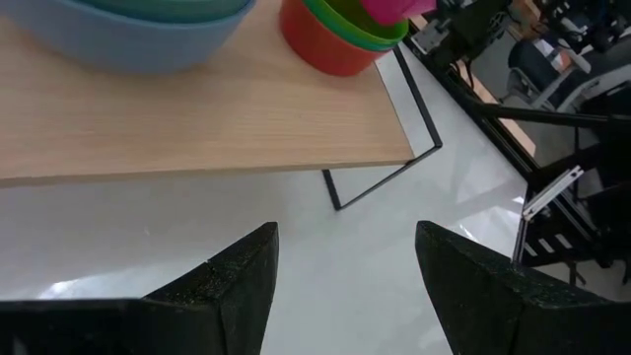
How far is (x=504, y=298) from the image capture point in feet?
0.207

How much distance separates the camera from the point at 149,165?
18.4cm

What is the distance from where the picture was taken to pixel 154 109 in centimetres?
19.8

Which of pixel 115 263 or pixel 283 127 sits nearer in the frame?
pixel 283 127

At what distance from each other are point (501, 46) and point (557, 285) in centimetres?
288.2

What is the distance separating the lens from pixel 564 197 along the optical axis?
0.805m

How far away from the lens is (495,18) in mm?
603

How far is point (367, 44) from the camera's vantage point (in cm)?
26.0

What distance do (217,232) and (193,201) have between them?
0.041 m

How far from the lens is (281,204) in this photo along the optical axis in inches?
15.52

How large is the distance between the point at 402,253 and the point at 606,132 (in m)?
0.548

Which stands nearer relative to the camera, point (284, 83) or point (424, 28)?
point (284, 83)

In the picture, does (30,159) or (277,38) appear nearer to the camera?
(30,159)

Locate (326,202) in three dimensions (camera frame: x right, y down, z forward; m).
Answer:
(0.012, 0.029, 0.431)

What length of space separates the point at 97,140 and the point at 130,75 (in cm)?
5.0

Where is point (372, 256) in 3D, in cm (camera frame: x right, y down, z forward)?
(7.3, 10.3, 43.4)

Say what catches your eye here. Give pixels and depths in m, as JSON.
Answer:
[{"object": "red bowl", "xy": [325, 49], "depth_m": 0.272}, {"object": "lime bowl", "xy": [360, 31], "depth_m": 0.247}]

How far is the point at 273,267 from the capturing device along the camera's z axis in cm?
9.7
